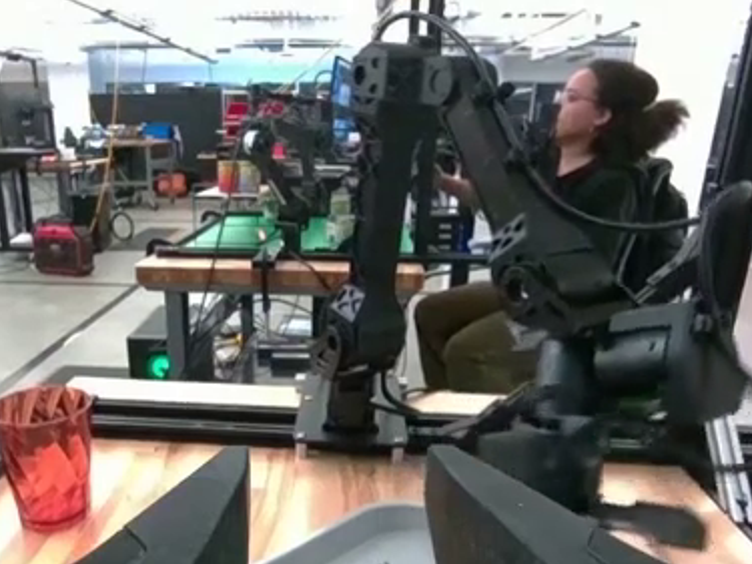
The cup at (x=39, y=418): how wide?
7.5cm, roughly.
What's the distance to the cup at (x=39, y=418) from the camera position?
61.5cm.
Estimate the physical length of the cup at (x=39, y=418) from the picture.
It's 13.3cm long.
